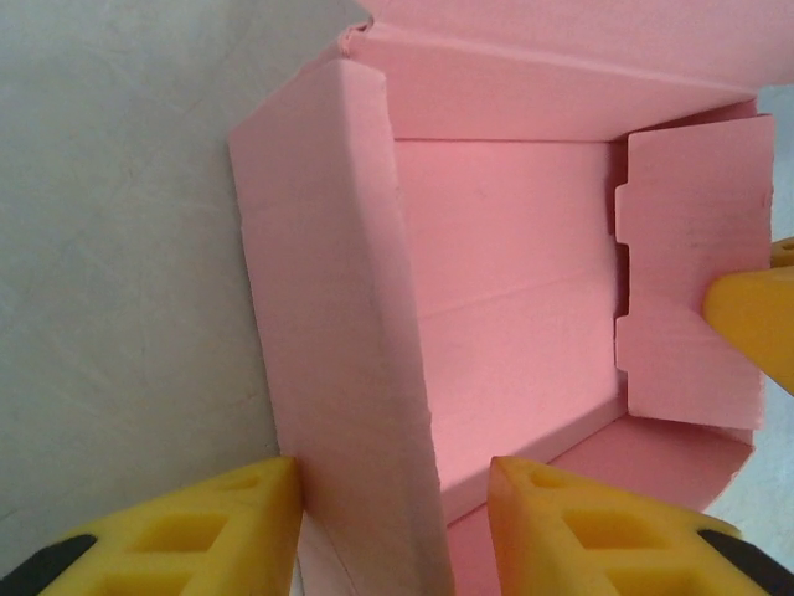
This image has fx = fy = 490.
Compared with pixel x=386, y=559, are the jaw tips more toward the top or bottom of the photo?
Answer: top
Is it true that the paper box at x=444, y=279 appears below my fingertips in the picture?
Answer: no
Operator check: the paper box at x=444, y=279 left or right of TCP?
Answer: right
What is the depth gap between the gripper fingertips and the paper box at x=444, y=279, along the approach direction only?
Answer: 4.5 centimeters
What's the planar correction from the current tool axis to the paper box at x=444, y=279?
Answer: right 1.3 centimeters, up 2.3 centimeters
